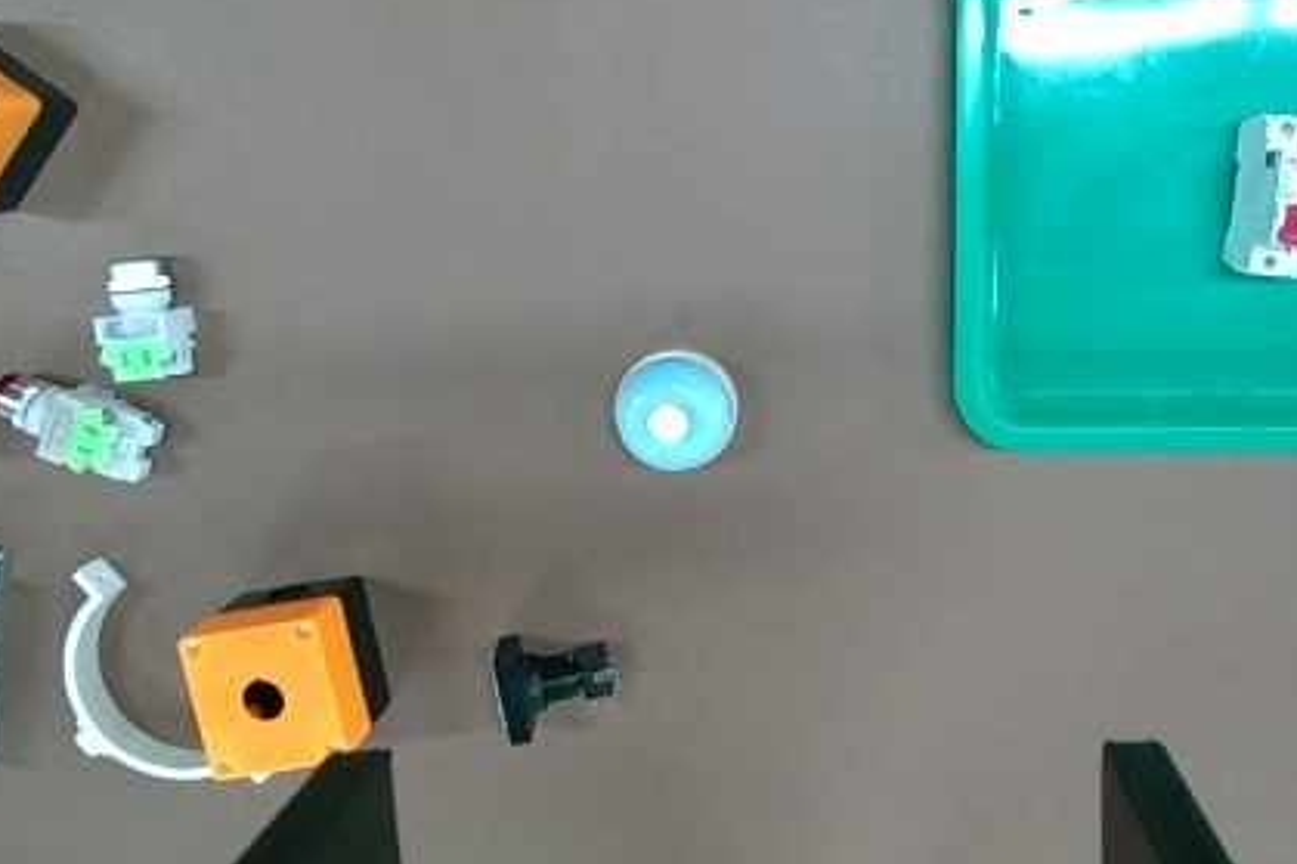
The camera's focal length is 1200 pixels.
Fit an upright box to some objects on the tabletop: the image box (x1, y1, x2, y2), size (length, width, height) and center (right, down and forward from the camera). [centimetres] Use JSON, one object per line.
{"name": "blue white round button", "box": [613, 350, 740, 471], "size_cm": [5.8, 5.8, 4.0], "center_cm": [1.7, -1.3, 62.6]}
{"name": "black plastic part", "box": [489, 635, 619, 746], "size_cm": [6.0, 5.0, 3.3], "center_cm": [-4.9, 12.8, 67.4]}

